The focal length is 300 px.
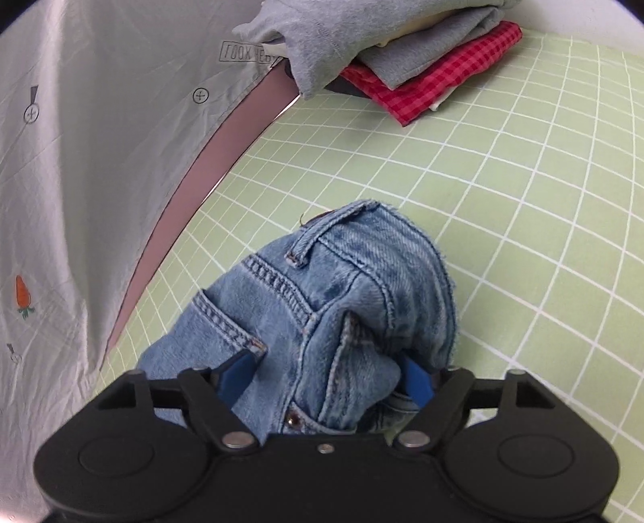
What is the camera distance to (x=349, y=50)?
0.227 m

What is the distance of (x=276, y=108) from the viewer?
0.471 m

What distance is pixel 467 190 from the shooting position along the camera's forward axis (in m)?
0.231

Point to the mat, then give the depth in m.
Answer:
(523,201), 0.201 m

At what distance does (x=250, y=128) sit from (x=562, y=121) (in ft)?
1.525

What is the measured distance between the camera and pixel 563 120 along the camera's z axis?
0.674 feet

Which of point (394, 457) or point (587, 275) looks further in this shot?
point (587, 275)

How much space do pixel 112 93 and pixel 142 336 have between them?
0.372 metres

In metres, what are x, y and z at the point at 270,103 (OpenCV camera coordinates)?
(-0.105, -0.312, 0.463)

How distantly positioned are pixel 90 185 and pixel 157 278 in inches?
7.50

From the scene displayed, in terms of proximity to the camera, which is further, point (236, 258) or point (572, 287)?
point (236, 258)

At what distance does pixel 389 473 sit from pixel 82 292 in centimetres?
52.5

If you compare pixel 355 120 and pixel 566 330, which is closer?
pixel 566 330

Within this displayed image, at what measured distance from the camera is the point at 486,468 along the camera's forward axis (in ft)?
0.142

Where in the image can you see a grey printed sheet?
(81, 161)

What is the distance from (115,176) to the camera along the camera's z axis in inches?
14.17

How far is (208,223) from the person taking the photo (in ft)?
1.358

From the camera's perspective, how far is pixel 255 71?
0.428 metres

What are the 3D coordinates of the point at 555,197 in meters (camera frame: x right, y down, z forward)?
(0.183, -0.066, 0.187)
